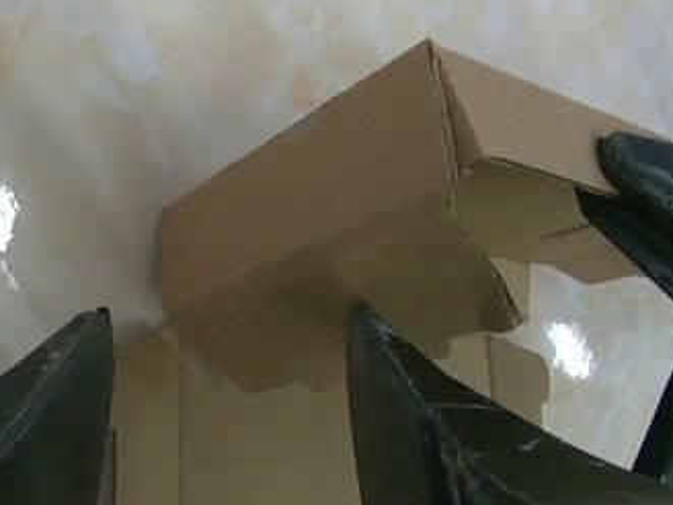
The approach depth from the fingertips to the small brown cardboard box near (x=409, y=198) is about 0.5cm.
